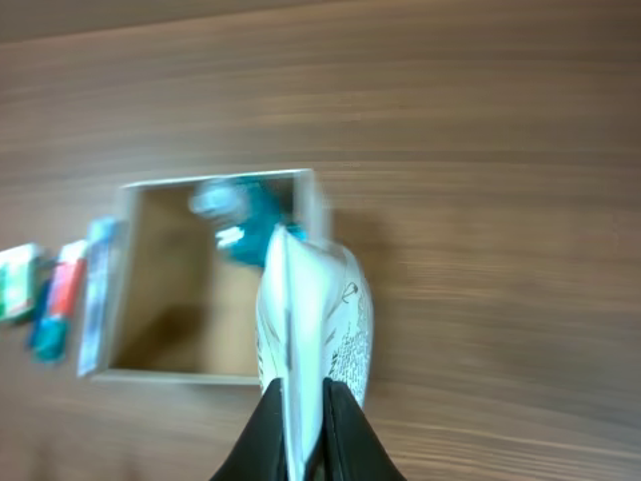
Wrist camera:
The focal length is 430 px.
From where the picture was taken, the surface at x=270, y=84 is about 54.9 cm away.
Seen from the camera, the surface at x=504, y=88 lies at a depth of 47.8 cm.
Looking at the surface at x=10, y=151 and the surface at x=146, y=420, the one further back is the surface at x=10, y=151.
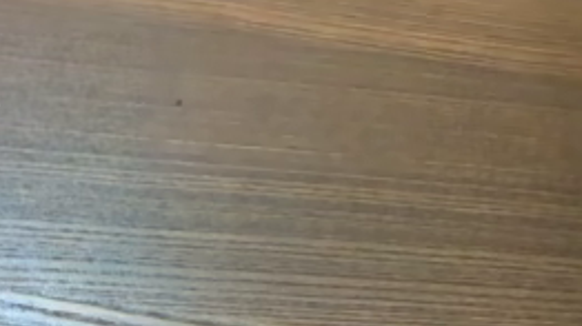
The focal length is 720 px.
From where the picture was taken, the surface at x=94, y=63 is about 28.8 cm away.
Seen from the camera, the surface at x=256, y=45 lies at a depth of 29.0 cm.
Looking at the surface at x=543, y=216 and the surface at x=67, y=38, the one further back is the surface at x=67, y=38.
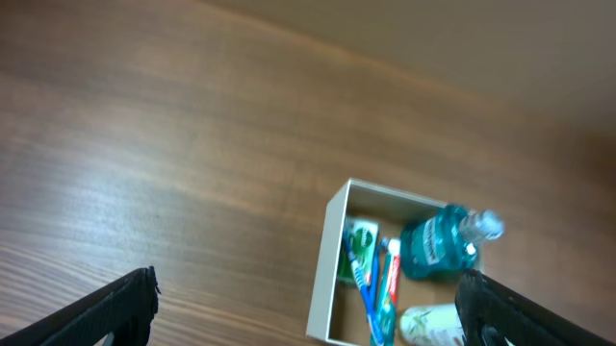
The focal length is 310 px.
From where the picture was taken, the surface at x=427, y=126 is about 59.3 cm away.
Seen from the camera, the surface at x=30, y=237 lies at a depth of 38.4 cm.
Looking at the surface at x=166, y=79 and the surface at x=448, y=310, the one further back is the surface at x=166, y=79.
